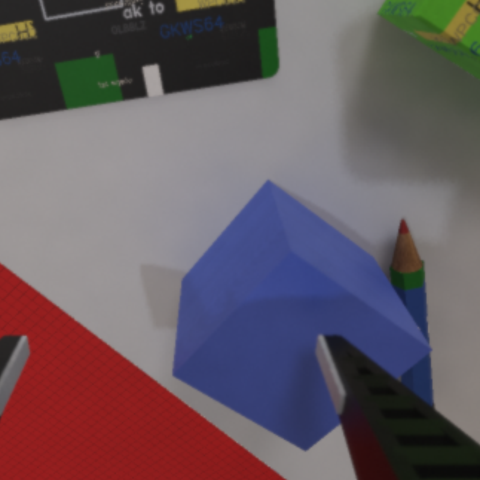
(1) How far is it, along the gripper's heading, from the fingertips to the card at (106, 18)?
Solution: About 5.4 cm, forward only.
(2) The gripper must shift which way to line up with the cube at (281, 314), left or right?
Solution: Right, no doubt.
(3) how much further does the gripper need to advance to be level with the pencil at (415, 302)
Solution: 4.2 cm or so.
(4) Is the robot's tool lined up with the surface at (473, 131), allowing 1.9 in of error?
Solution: No
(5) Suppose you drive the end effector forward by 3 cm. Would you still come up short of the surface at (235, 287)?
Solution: No
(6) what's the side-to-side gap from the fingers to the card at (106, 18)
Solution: It's 1.8 cm to the left.
